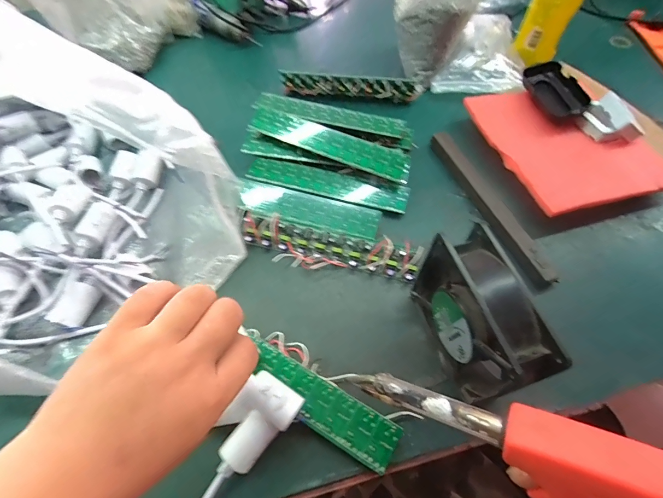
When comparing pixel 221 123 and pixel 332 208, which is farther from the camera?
pixel 221 123

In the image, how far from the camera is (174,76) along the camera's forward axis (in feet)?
2.334

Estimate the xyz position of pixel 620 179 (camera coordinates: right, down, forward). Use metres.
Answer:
(0.352, -0.085, 0.425)

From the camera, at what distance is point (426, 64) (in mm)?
532

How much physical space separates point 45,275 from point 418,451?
0.410 metres

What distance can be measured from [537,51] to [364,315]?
1.713 ft

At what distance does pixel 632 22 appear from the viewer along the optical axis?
1.908ft

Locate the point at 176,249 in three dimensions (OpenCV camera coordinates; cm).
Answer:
(-17.8, 0.0, 39.8)

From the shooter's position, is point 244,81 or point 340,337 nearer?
point 340,337

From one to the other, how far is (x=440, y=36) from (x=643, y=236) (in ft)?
1.212

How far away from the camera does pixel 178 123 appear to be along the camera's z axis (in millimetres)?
296

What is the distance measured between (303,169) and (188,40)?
1.464 ft

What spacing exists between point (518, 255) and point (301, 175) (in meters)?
0.269

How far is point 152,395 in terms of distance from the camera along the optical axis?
0.181 metres

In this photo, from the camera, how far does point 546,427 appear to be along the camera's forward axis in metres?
0.185

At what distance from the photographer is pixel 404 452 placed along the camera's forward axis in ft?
0.977

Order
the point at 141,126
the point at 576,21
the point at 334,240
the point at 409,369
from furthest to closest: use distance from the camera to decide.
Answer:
the point at 576,21 → the point at 334,240 → the point at 409,369 → the point at 141,126

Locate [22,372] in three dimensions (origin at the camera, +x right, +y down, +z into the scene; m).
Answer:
(-0.239, 0.096, 0.270)

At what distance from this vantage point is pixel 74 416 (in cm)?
17.1

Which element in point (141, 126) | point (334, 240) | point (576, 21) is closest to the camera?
point (141, 126)

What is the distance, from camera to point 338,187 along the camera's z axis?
17.24 inches

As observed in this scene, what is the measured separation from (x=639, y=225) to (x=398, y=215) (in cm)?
28.0

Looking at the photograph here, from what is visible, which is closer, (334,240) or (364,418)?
(364,418)
